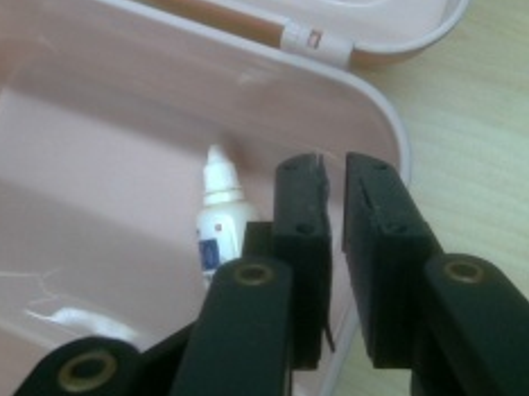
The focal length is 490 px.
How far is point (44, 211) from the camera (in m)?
0.266
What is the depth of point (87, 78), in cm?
27.2
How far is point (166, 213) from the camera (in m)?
0.261
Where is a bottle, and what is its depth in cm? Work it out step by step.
Pixel: (222, 209)
Endpoints: (200, 210), (252, 210)
Size in pixels = 252 - 200 = 52 px
Real size ≈ 2.5 cm
Depth = focal length × real size / size in pixels = 490 × 2.5 / 52 = 23.6 cm
